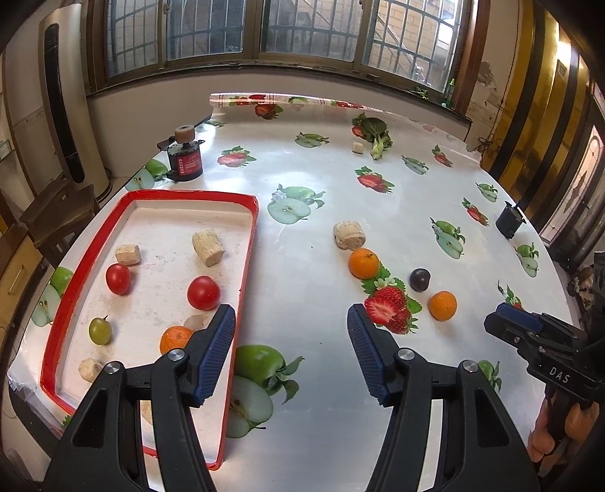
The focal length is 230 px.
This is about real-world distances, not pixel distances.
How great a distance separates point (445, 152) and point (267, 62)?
109.0 cm

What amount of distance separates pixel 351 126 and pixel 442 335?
55.7 centimetres

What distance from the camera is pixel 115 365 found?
0.059 meters

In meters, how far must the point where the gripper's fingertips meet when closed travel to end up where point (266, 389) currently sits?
0.097

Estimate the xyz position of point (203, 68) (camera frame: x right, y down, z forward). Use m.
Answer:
(-0.518, -1.068, 1.007)

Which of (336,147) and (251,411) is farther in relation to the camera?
(336,147)

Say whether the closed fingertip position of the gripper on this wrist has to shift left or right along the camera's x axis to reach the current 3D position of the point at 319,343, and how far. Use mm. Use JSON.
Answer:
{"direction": "right", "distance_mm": 27}

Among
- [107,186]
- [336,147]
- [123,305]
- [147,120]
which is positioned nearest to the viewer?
[123,305]

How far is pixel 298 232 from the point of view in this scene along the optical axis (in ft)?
0.983

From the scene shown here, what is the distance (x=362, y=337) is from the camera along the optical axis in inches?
3.47

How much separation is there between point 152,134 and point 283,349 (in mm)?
1790

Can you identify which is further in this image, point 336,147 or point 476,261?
point 336,147

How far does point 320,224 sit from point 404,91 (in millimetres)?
1221

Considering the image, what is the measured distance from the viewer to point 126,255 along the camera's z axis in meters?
0.219

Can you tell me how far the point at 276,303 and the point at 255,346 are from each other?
0.050 m

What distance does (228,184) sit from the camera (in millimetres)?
358

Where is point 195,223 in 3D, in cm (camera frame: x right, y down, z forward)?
(-12.6, -3.3, 28.9)

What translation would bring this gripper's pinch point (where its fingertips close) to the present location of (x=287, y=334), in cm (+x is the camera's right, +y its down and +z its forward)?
(-0.3, 4.6, 7.9)

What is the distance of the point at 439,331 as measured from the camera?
0.712ft

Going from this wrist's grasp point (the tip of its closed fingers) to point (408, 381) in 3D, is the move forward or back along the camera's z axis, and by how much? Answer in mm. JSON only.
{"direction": "back", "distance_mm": 73}

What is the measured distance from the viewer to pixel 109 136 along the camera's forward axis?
4.326 feet

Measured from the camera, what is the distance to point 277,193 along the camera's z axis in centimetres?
35.0

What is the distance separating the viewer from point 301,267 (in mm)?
264

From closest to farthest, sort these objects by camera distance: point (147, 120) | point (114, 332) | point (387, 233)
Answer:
point (114, 332), point (387, 233), point (147, 120)

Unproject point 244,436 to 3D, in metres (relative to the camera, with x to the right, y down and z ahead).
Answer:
(-0.038, 0.153, 0.141)

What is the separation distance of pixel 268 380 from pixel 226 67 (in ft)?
4.785
